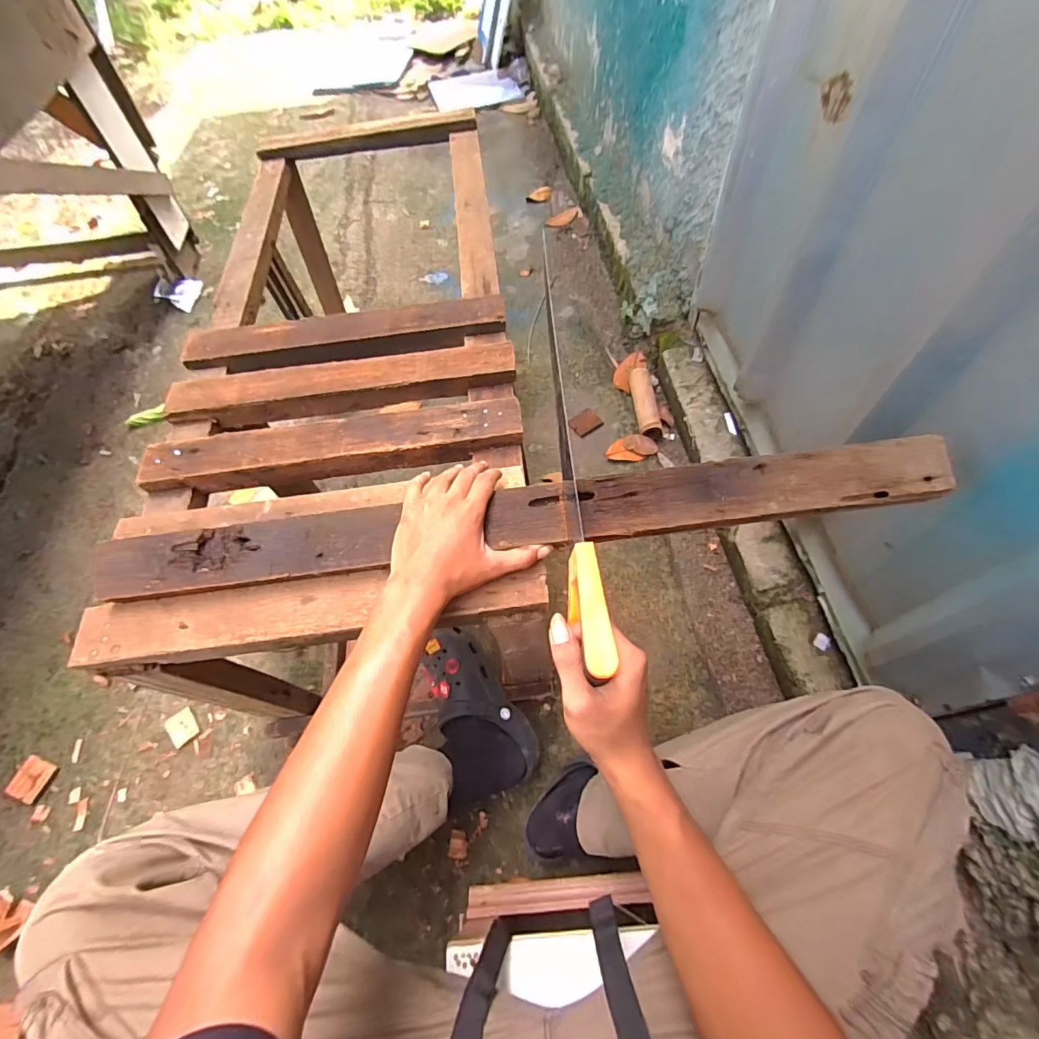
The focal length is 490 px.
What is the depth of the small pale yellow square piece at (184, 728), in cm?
85.7
